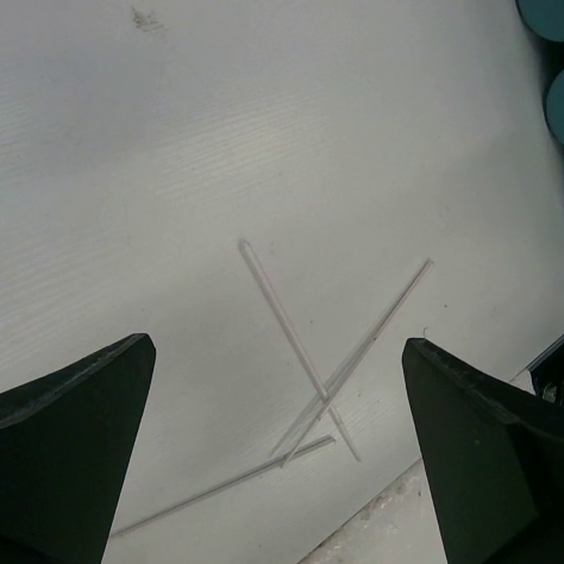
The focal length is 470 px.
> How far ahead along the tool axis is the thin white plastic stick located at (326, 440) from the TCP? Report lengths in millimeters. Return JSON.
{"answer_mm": 76}
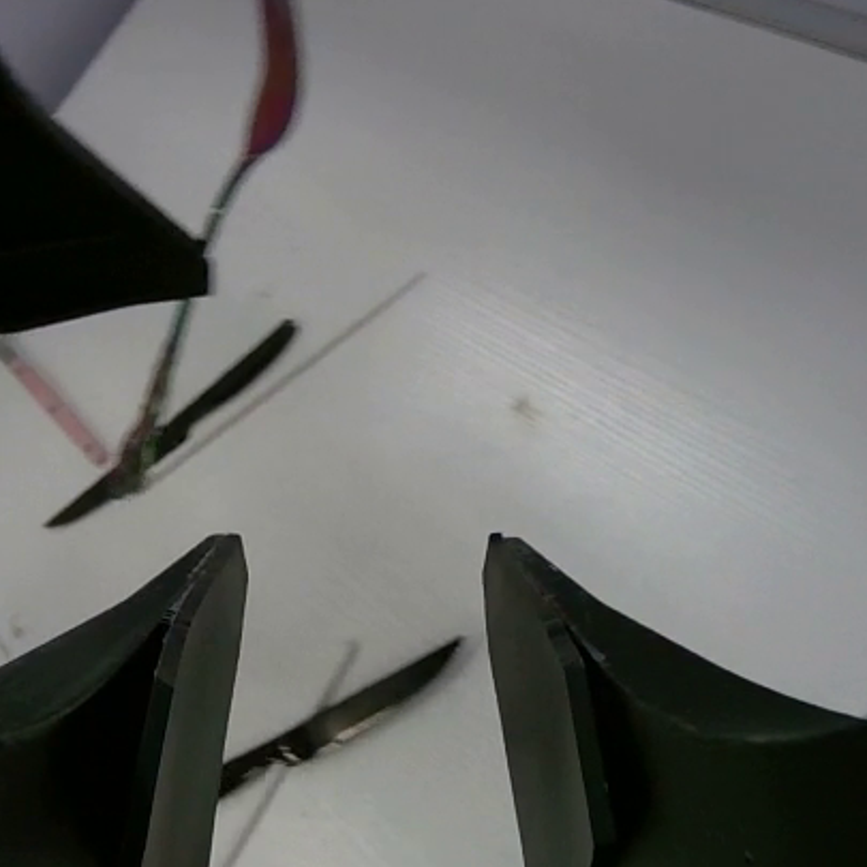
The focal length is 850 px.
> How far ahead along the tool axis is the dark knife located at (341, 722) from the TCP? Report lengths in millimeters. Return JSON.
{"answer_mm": 94}
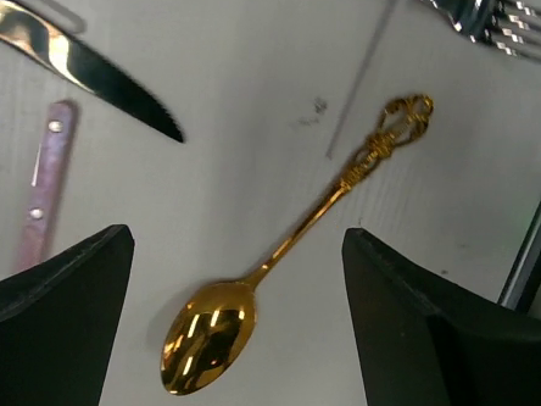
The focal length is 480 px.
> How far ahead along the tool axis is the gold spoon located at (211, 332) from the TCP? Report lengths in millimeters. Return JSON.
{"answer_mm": 18}
